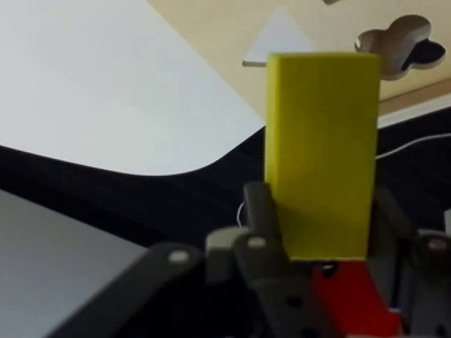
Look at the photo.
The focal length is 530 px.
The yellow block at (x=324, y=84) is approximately 3.2 cm in width.
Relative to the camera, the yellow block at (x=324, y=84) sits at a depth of 15.4 cm.
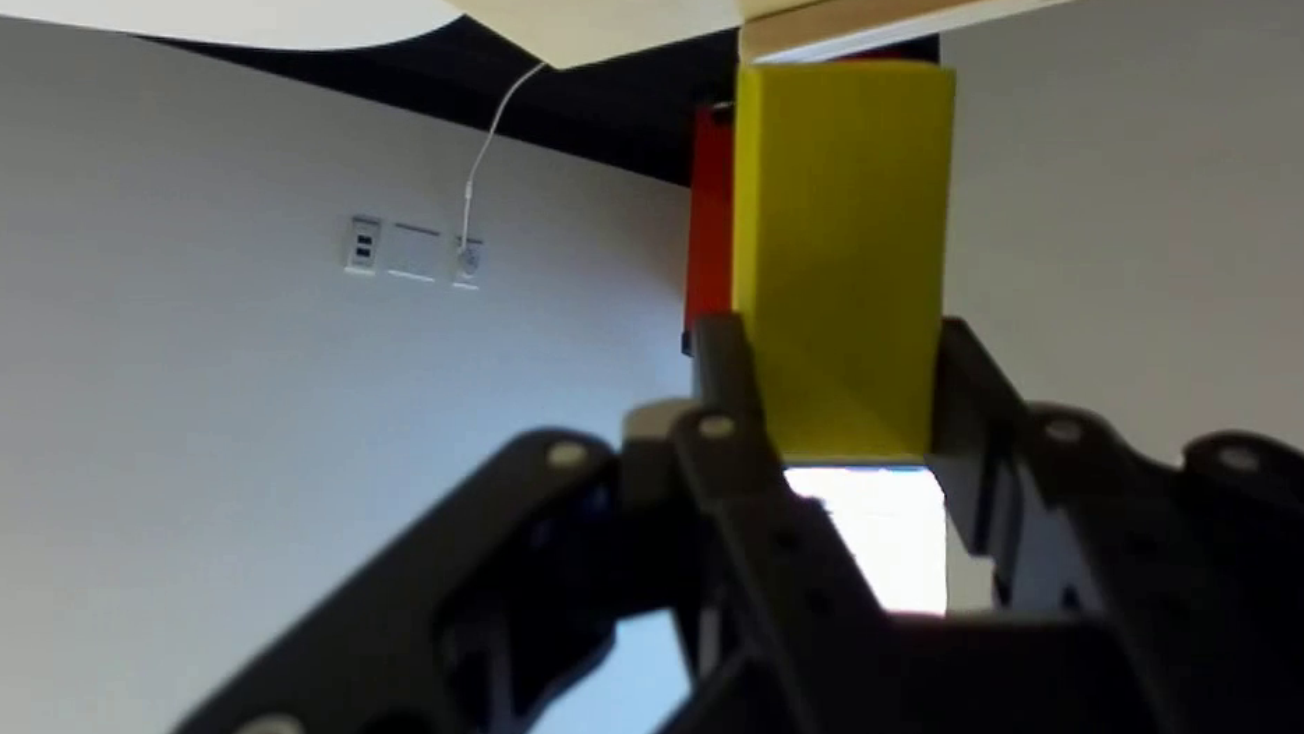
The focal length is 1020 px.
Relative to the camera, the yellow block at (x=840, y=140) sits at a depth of 15.6 cm.
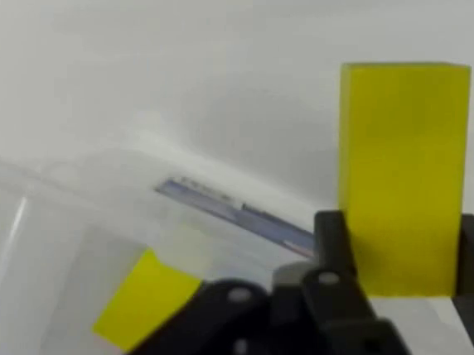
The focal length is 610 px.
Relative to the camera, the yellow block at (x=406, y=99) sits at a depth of 14.6 cm.
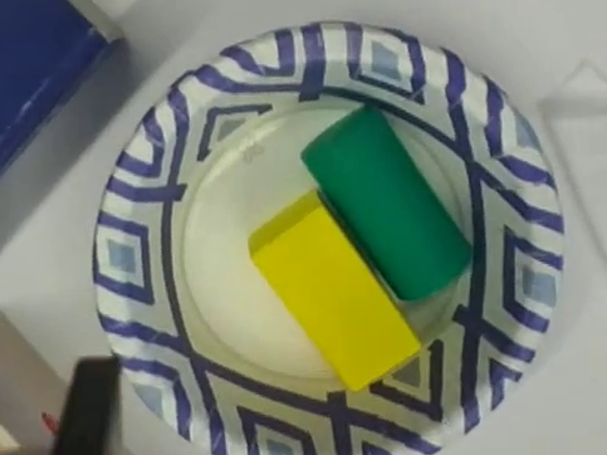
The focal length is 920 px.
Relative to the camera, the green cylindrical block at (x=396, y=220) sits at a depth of 30.2 cm.
